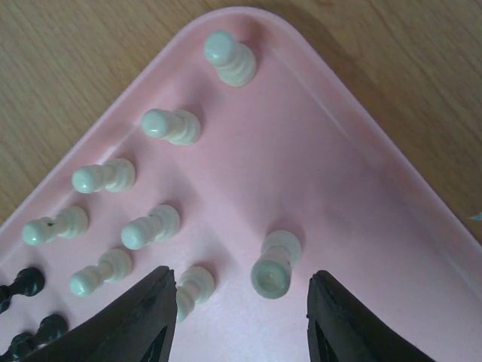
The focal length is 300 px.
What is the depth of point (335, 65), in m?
0.114
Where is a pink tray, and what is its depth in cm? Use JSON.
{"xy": [290, 154], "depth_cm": 12.0}
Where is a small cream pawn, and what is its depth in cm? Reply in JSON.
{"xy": [69, 224], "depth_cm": 14.1}
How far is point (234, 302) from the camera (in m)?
0.133
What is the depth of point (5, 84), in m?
0.162
